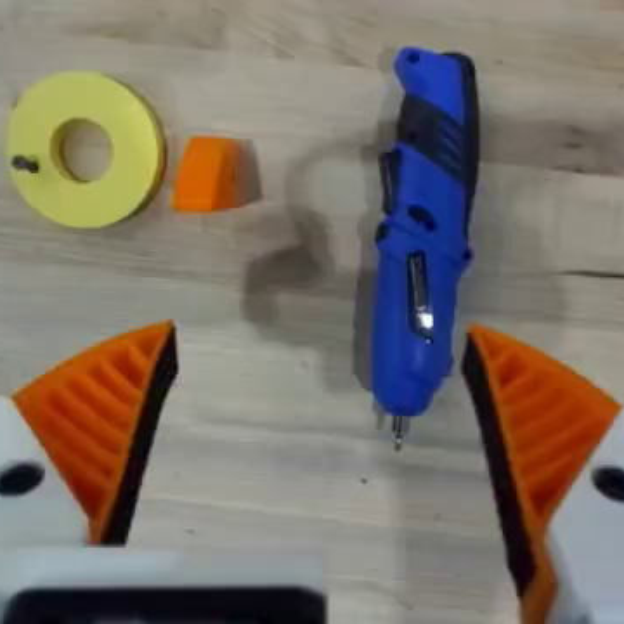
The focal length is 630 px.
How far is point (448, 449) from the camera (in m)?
0.411
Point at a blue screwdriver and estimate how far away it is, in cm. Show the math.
Location: (420, 245)
Endpoints: (412, 414), (436, 52)
Span in the image = √((436 − 412)² + (414 − 52)²) = 363 px
Actual span ≈ 20.1 cm
Depth = focal length × actual span / span in the image = 630 × 20.1 / 363 = 34.9 cm
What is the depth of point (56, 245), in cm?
39.2
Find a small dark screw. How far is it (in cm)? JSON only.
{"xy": [21, 165], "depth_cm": 36.2}
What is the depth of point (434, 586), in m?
0.427
